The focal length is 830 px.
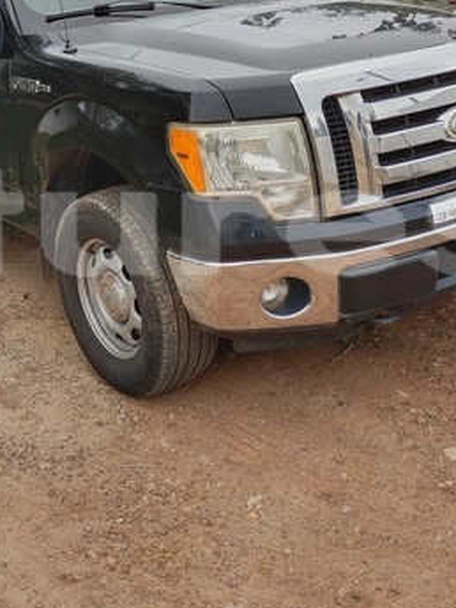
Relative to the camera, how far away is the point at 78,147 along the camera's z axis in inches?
120

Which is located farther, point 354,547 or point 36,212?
point 36,212

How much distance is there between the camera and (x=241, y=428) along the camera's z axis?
3.07m

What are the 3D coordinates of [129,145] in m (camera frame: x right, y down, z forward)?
(-0.33, -0.53, 2.75)

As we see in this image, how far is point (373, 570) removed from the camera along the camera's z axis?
7.92ft

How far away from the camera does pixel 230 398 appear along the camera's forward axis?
128 inches

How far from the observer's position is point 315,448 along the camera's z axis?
9.63ft

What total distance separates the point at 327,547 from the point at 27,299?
2.28 meters

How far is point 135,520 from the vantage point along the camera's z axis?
265cm

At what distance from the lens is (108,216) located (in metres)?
2.94

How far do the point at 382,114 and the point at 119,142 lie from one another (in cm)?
89

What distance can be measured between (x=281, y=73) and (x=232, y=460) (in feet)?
4.30

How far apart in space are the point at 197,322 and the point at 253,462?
0.52 meters

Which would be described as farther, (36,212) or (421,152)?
(36,212)

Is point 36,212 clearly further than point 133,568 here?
Yes

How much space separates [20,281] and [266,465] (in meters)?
2.12

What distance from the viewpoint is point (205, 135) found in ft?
8.19

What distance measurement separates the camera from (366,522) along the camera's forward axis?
2.59 metres

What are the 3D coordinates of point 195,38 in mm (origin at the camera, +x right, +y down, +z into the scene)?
(-116, -955, 2889)

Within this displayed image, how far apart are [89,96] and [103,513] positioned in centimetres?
142

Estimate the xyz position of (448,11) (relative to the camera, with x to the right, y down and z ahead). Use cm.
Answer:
(90, -120, 331)
